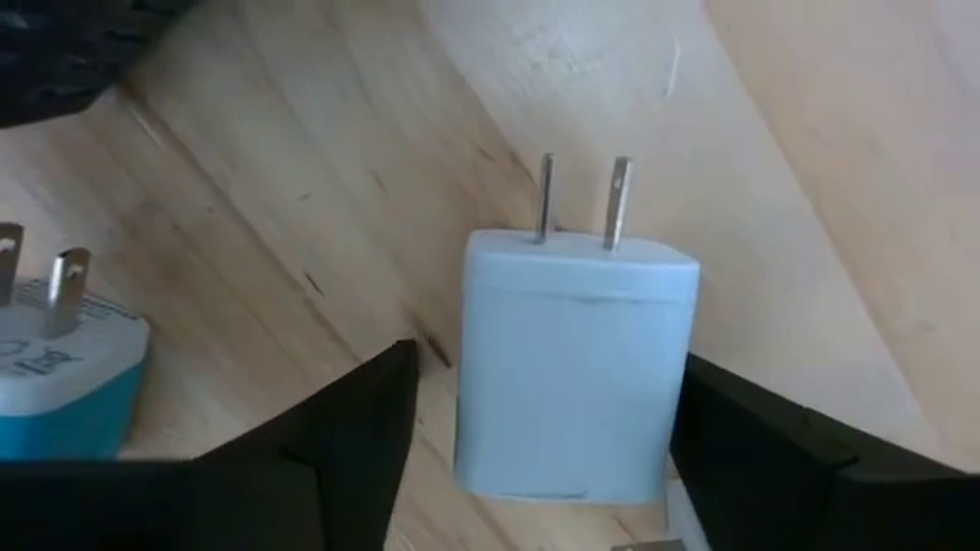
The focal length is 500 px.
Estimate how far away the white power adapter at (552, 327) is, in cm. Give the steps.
Real size ≈ 3.4 cm
Edges: (463, 323), (690, 334)
Size in pixels = √((690 - 463)² + (334 - 323)²) = 227 px
Distance from the camera = focal length × real size / size in pixels = 500 × 3.4 / 227 = 7.5 cm
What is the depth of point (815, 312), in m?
0.099
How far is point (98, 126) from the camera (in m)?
0.092
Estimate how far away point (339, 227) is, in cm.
9.6
